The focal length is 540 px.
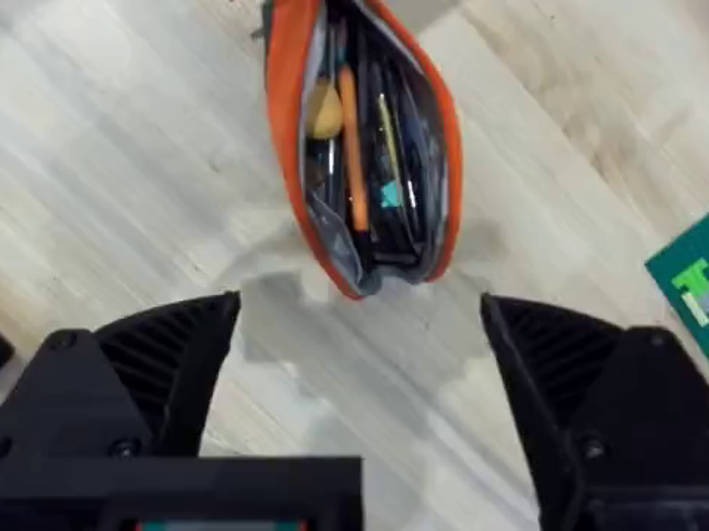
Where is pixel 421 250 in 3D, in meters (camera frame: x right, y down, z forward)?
(0.048, -0.011, 0.386)

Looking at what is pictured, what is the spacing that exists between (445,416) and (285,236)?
195 millimetres

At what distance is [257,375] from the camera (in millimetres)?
424

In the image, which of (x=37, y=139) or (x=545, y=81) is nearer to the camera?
(x=37, y=139)

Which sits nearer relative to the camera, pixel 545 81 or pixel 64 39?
pixel 64 39

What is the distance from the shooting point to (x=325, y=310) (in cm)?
42.2

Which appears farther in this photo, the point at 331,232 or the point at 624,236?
the point at 624,236

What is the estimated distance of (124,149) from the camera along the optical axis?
393 millimetres

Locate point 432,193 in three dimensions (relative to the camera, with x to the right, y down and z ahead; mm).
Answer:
(52, -48, 363)

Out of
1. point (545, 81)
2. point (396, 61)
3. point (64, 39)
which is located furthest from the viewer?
point (545, 81)

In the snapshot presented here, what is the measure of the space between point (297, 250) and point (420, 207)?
9.9 centimetres

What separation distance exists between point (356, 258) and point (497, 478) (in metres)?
0.233

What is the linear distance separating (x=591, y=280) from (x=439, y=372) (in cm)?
14.4

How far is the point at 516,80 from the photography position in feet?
1.353

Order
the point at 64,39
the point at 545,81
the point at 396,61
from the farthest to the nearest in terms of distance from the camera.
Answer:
the point at 545,81, the point at 64,39, the point at 396,61

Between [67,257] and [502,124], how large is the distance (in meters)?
0.343

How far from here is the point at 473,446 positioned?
44.8cm

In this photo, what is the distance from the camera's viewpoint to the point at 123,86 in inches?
15.25

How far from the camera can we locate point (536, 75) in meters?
0.414

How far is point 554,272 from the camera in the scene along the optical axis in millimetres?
435

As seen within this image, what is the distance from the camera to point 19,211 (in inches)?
15.40

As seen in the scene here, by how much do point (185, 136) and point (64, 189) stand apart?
0.096 metres

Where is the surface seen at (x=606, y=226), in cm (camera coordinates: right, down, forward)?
(20.3, -3.2, 43.4)
